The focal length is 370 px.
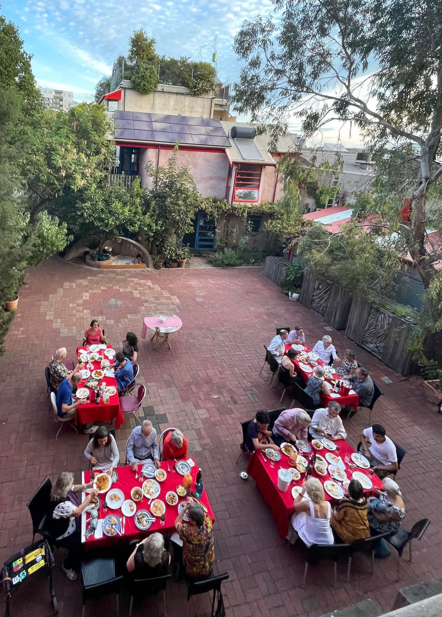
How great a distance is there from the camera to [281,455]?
5.47m

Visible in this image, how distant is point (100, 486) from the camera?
464 centimetres

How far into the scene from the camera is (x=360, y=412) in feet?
26.6

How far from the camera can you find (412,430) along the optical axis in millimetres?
7711

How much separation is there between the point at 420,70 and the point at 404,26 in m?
1.17

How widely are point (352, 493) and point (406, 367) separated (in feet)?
19.8

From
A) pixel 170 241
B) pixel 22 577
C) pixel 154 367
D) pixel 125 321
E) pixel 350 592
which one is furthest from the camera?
pixel 170 241

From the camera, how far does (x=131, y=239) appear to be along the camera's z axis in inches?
664

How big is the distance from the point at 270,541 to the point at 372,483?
1.64 m

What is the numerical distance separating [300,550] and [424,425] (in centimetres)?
446

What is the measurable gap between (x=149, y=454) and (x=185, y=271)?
1149 cm

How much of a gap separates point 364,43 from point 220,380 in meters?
9.80

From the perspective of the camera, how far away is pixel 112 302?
40.0ft

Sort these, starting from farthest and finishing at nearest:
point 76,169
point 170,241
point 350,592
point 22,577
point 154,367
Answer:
point 170,241 → point 76,169 → point 154,367 → point 350,592 → point 22,577

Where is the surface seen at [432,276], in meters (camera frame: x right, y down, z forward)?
(5.31, -0.81, 9.24)

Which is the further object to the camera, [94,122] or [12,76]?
[94,122]

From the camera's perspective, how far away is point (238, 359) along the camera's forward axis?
31.4ft

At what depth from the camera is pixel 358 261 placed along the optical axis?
1125 centimetres

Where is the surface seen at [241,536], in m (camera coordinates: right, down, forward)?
(0.29, 3.15, 5.07)

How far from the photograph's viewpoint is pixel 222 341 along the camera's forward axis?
411 inches

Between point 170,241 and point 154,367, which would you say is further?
point 170,241

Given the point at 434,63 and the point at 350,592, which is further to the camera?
the point at 434,63

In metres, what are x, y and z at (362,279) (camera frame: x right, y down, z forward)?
(4.25, -0.88, 11.07)
